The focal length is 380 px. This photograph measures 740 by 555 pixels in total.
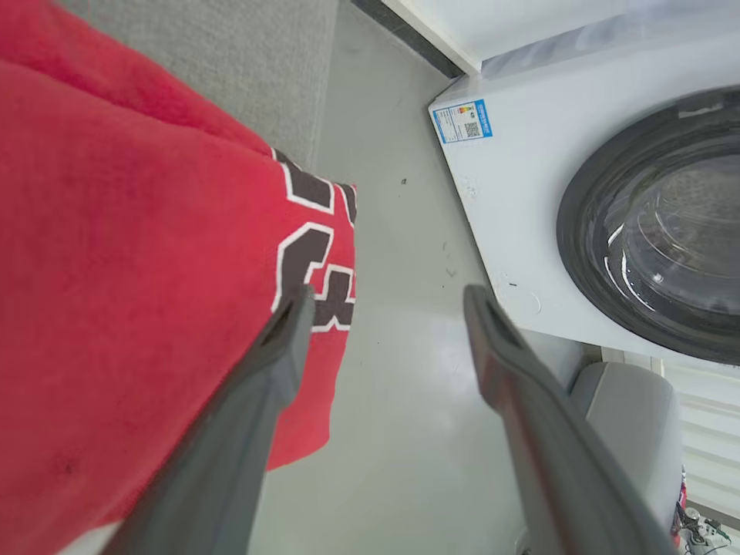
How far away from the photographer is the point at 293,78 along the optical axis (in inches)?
6.87

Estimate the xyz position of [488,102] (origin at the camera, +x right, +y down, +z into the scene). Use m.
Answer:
(0.182, -0.270, 0.570)

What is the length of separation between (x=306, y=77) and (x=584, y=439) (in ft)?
0.60

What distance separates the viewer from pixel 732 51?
0.39 meters

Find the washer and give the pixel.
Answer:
[507,192]

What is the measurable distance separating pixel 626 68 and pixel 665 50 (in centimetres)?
4.3

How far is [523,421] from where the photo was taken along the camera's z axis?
6.9cm

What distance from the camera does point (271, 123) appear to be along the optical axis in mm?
170

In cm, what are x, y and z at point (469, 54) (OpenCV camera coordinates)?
(17.3, -38.8, 64.0)

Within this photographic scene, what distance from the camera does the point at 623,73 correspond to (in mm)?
439

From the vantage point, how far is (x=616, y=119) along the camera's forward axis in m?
0.48

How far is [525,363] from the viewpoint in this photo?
77 millimetres

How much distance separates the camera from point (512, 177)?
63.5 cm

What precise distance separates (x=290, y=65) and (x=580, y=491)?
0.19 meters

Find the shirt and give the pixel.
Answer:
(82, 270)
